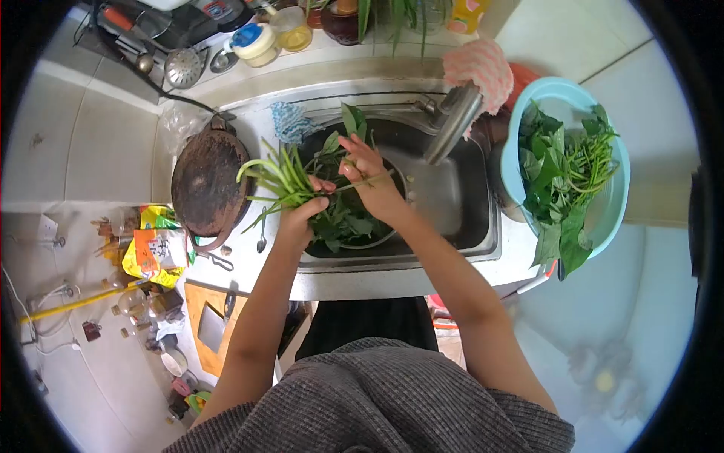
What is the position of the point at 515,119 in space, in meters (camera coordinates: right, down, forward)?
(0.235, -0.152, 0.250)

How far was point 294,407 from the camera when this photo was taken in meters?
0.174

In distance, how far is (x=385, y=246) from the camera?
56.1 cm

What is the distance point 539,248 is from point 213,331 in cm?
84.4

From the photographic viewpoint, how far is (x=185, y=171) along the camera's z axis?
48.0 cm

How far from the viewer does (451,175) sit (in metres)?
0.681

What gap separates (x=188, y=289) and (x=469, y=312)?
77.6cm

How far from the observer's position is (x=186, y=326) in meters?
0.623

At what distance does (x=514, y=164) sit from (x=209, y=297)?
80.6cm

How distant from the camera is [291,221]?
1.073 feet

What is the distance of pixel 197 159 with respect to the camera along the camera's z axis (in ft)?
1.558

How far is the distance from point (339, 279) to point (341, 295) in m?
0.042

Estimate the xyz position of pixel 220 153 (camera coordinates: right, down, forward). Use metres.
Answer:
(-0.323, -0.174, 0.480)

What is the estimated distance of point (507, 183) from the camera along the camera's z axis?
265 mm

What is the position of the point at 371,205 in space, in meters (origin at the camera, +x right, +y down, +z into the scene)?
(0.026, -0.028, 0.335)

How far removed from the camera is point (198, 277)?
613mm

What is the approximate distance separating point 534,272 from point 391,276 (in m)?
0.438
